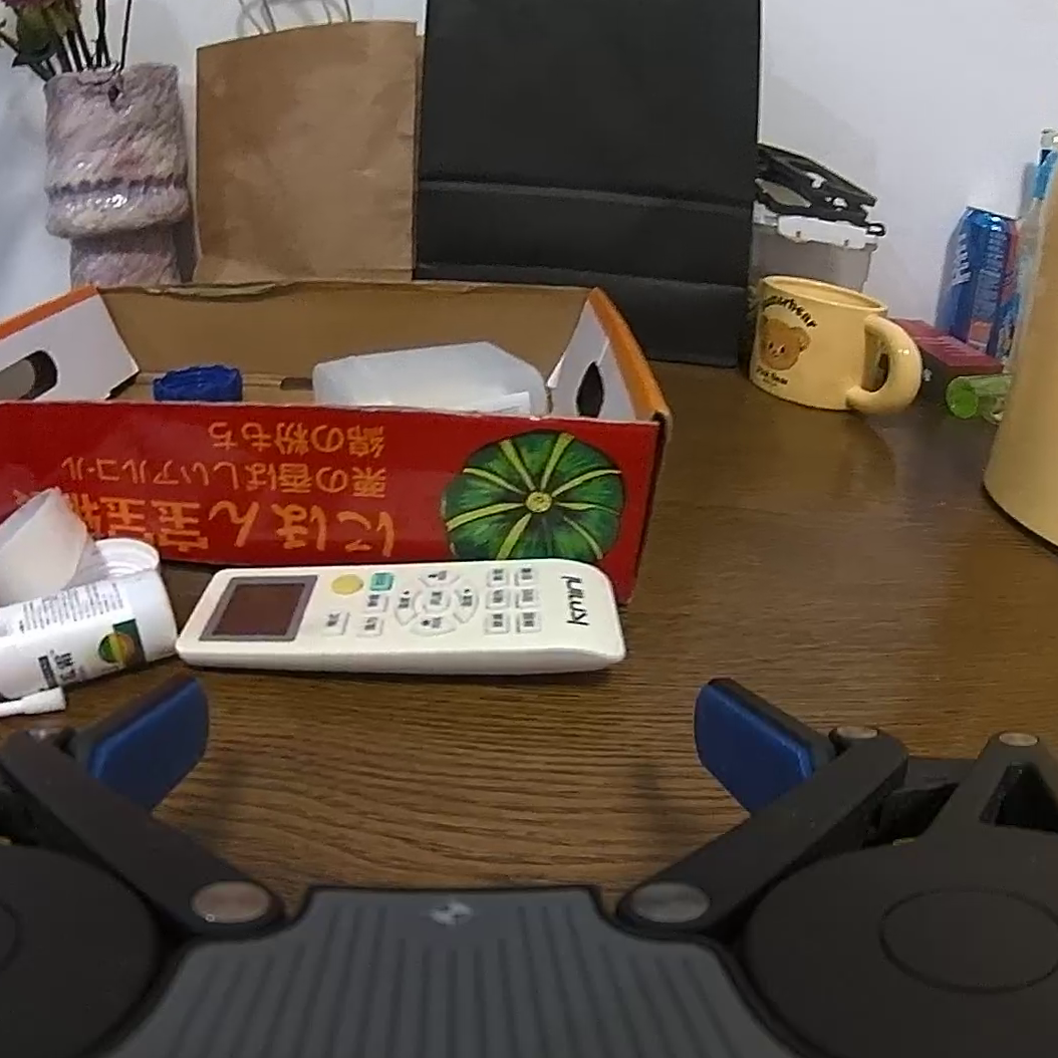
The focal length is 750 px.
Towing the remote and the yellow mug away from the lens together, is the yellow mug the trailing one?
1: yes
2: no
2
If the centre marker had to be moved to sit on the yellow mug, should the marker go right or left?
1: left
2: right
2
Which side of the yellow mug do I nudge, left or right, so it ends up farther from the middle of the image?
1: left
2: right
1
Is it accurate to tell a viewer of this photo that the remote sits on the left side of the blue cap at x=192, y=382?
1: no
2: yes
1
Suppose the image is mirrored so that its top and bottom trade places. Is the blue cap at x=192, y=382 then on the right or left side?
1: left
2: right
1
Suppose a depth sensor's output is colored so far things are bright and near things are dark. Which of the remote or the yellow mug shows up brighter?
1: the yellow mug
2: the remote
1
